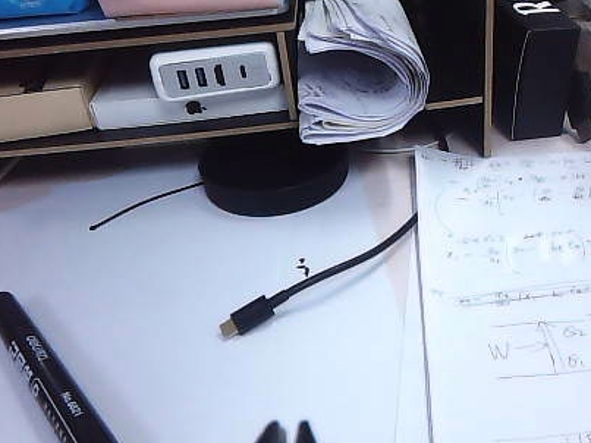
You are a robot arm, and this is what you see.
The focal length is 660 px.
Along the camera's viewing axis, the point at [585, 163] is 41.6 cm out.
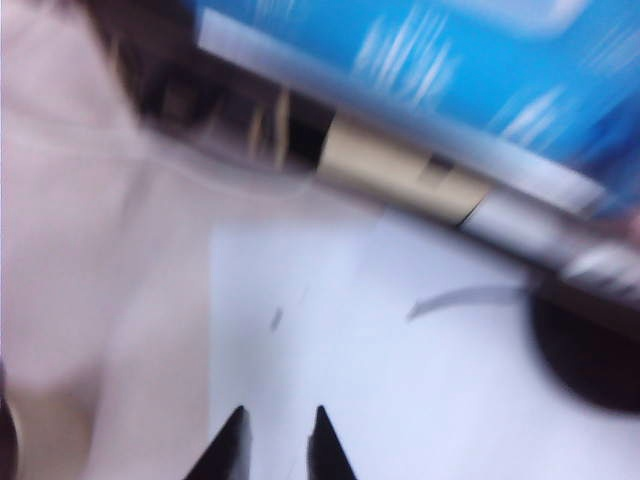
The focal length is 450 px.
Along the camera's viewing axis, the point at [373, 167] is 24.8 cm out.
